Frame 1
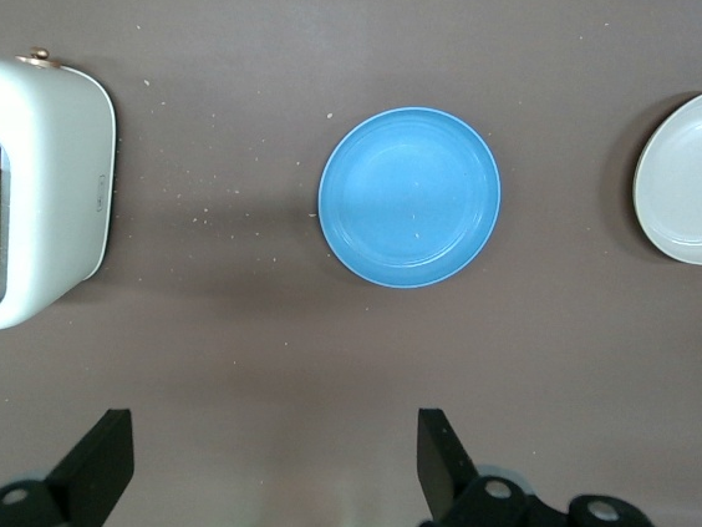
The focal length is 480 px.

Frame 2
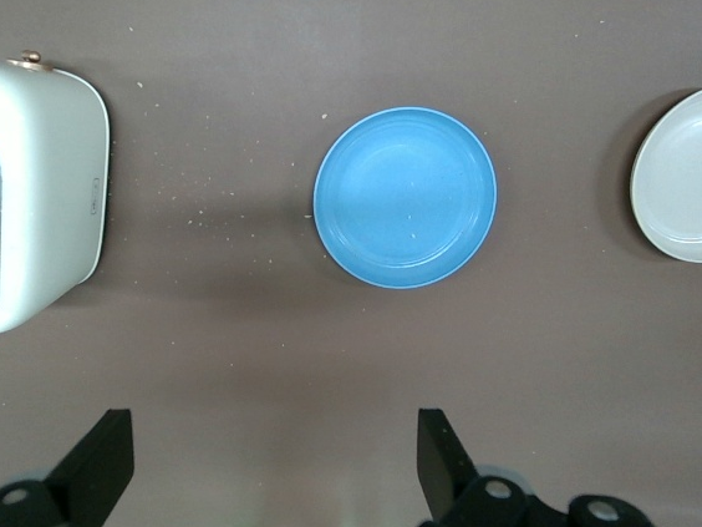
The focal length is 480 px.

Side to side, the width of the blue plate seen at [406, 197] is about 0.201 metres.
